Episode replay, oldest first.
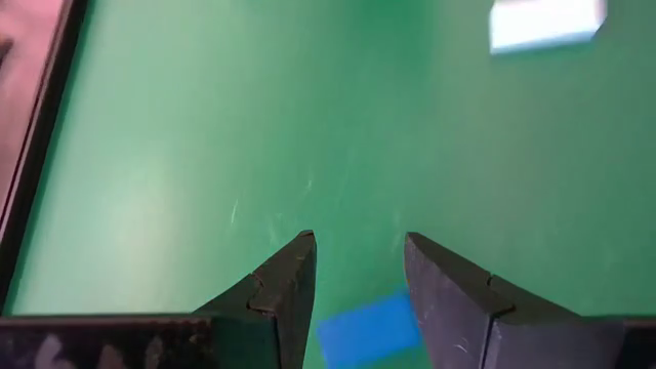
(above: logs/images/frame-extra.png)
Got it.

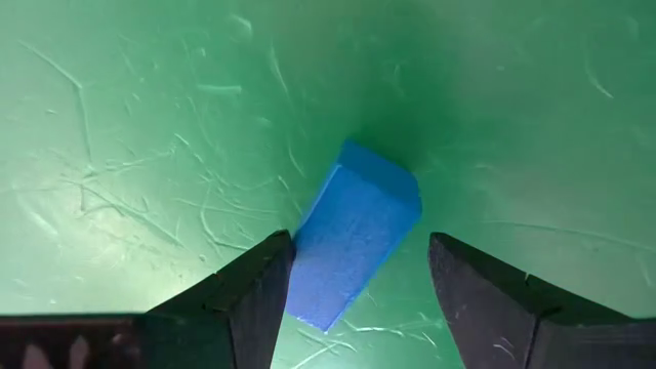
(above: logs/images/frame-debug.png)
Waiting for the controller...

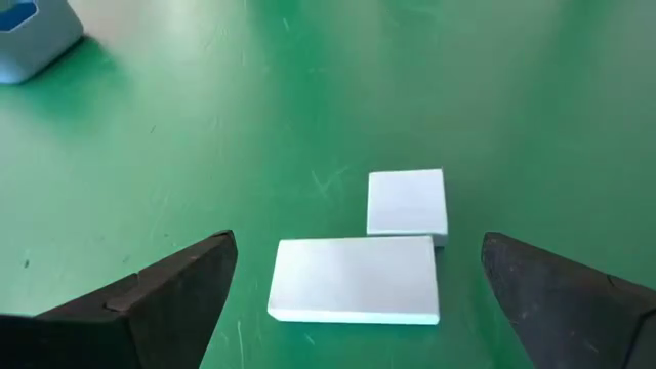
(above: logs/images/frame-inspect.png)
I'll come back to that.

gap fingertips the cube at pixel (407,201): 2.9 centimetres
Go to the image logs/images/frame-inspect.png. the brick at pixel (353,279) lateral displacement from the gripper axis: 0.2 centimetres left
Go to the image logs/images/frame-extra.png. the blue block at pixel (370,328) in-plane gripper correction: 1.3 centimetres right, 8.8 centimetres down
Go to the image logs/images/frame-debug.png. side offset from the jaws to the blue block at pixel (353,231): 0.3 centimetres left
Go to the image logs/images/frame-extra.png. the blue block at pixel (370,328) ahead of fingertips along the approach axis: 5.7 centimetres
